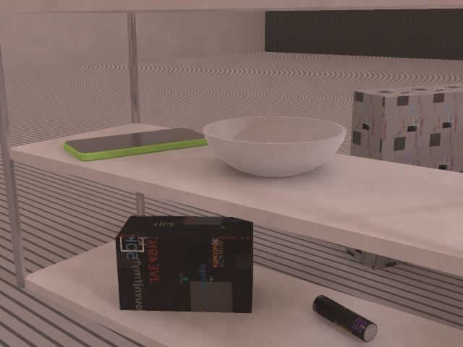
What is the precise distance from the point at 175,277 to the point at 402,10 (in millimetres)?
3813

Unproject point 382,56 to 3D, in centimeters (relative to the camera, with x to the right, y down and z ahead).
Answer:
(109.5, -84.8, 409.8)

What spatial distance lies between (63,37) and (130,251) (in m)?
3.071

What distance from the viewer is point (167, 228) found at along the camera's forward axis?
55.7 cm

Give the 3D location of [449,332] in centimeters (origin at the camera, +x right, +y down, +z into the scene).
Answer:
(19.8, 14.5, 51.4)

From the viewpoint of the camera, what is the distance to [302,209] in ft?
1.303

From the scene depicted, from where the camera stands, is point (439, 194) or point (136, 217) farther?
point (136, 217)

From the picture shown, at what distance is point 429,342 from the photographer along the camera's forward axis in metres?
0.498

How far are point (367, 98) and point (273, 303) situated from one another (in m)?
0.253

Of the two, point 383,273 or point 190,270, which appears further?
point 383,273

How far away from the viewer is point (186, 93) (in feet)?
7.242

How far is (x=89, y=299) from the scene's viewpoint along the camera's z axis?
57.8 cm

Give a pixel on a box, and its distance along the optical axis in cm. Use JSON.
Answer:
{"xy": [185, 264], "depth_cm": 53.8}

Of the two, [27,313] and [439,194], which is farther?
[27,313]

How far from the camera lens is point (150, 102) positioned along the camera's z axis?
1.989m

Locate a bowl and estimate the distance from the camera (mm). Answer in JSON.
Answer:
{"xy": [274, 153], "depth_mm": 438}

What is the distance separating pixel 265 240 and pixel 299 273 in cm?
10.7

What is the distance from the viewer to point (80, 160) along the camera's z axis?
536mm

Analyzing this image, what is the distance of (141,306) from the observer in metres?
0.553
